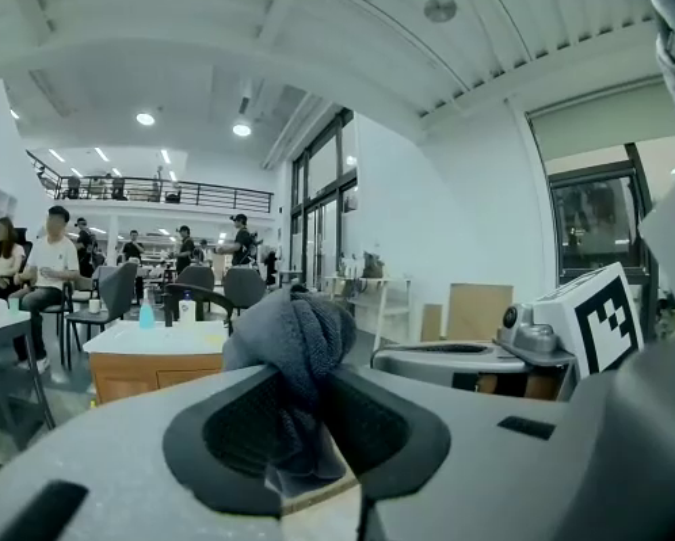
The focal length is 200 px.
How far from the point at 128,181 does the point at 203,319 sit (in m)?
6.751

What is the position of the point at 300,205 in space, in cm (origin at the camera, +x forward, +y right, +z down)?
(552.2, -101.8, -184.2)

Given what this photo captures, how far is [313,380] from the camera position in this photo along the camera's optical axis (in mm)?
94

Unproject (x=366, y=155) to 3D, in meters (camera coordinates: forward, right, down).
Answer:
(3.053, 0.515, -1.840)

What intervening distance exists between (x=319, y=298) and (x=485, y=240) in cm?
217.7

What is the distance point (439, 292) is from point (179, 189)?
279.85 inches

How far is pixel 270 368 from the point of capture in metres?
0.090

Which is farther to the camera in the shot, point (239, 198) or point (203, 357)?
point (239, 198)

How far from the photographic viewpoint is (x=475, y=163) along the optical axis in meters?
1.757

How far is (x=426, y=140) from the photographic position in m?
2.176

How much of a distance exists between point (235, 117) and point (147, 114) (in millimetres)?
2536

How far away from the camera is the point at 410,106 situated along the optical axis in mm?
1916

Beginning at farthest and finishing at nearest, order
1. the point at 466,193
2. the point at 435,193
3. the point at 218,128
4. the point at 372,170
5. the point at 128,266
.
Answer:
1. the point at 218,128
2. the point at 372,170
3. the point at 435,193
4. the point at 466,193
5. the point at 128,266

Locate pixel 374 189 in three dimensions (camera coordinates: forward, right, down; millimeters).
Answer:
(2935, 575, -1197)

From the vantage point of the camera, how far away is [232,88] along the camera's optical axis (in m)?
3.503

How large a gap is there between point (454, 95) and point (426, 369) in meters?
2.716

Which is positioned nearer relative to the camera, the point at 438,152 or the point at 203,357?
the point at 203,357

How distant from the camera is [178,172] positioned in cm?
483.5

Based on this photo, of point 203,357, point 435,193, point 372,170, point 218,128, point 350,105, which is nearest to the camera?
point 203,357

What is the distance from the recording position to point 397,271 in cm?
261.1

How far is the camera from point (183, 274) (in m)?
1.796

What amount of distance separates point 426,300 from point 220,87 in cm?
611.3
